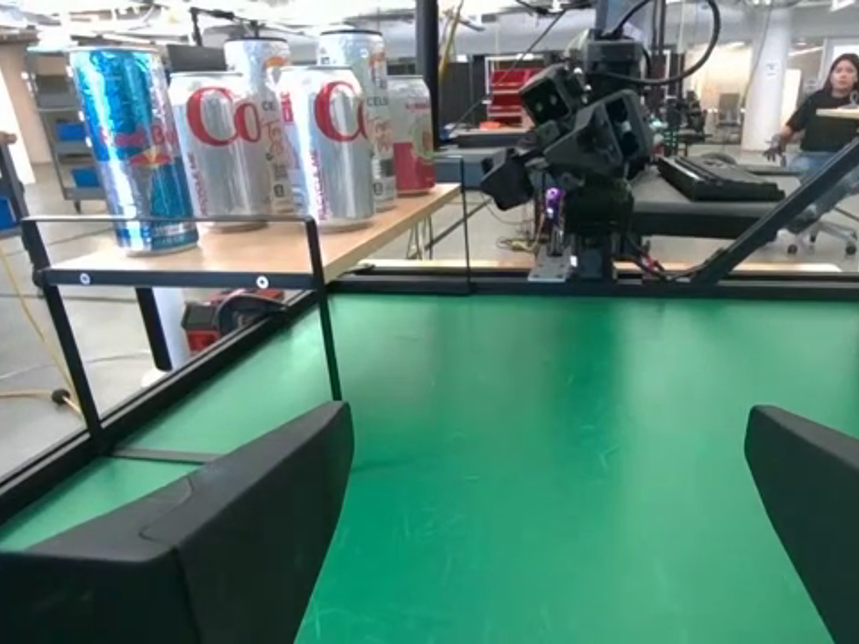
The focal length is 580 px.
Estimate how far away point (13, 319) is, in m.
3.026
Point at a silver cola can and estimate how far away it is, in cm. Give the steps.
Pixel: (321, 92)
Opposite edges: (295, 151), (368, 139)
Size in the image = √((368 − 295)² + (151 − 139)²) = 74 px
True size ≈ 5.6 cm
Distance from the camera = focal length × true size / size in the image = 580 × 5.6 / 74 = 43.9 cm
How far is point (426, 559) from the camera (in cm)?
32.5
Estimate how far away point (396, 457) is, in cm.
42.0
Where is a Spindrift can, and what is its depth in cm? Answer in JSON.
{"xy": [412, 126], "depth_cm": 58.8}
